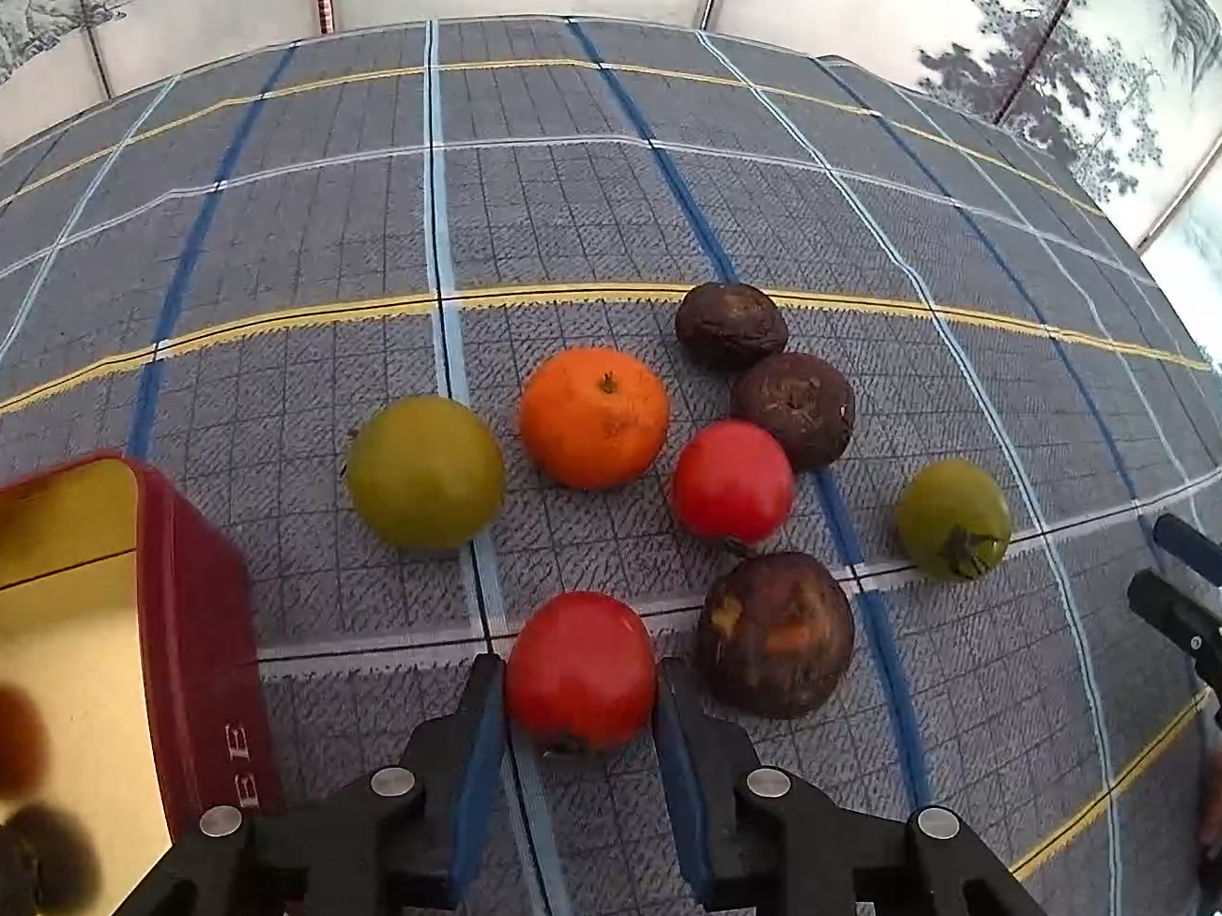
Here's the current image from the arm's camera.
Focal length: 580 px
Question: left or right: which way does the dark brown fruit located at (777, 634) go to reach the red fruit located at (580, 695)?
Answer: left

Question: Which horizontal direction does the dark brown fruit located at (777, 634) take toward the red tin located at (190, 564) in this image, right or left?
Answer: left

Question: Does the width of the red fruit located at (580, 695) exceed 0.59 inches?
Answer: yes

